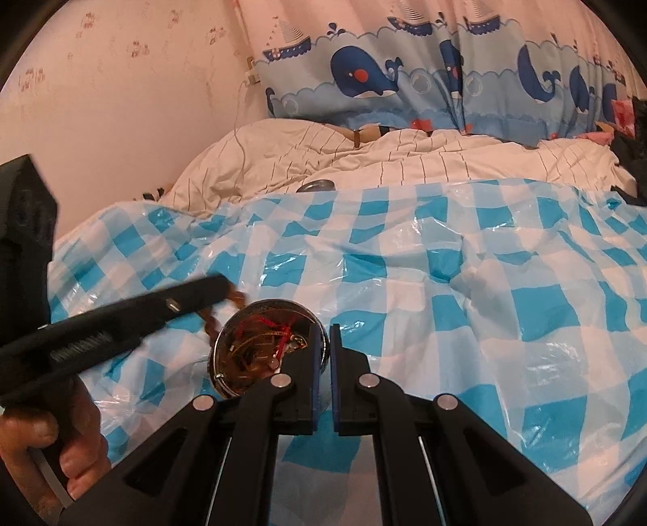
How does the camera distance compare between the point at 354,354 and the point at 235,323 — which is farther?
the point at 235,323

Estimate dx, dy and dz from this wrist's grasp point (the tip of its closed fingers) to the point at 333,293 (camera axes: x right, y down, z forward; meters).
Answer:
(0.009, -0.011, 0.160)

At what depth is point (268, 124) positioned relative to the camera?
2.855 feet

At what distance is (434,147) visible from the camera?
0.633 m

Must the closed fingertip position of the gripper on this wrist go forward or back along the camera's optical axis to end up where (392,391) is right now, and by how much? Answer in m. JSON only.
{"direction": "back", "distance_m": 0.055}

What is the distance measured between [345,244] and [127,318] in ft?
0.956

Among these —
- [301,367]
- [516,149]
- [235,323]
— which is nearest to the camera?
[301,367]

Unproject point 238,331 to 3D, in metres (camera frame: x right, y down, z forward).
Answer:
(-0.073, 0.051, 0.197)

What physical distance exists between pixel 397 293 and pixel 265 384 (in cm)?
21.6

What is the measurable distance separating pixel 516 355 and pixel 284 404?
160 mm

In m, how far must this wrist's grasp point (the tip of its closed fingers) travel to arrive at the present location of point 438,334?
0.103

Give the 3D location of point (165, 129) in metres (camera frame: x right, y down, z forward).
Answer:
(-0.651, -0.579, 0.737)

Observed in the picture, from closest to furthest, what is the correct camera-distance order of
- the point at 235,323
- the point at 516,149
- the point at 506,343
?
1. the point at 506,343
2. the point at 235,323
3. the point at 516,149

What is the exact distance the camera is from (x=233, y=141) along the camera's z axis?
2.471 feet

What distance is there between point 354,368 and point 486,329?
0.450 feet

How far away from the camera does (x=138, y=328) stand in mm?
77

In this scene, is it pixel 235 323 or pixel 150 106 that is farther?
pixel 150 106

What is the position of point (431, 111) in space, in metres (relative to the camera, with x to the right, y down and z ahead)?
(0.376, -0.568, 0.689)

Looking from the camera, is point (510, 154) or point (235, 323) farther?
point (510, 154)

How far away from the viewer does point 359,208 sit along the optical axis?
47.1cm

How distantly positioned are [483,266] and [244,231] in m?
0.364

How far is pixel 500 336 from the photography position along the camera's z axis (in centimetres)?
15.1

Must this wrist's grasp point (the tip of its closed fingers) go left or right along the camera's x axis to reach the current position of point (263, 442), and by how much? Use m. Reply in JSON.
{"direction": "left", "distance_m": 0.017}

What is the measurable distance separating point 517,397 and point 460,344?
2.52 inches

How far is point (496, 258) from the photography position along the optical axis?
0.734 ft

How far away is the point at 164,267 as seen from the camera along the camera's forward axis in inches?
17.51

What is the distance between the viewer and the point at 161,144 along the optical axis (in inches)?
28.98
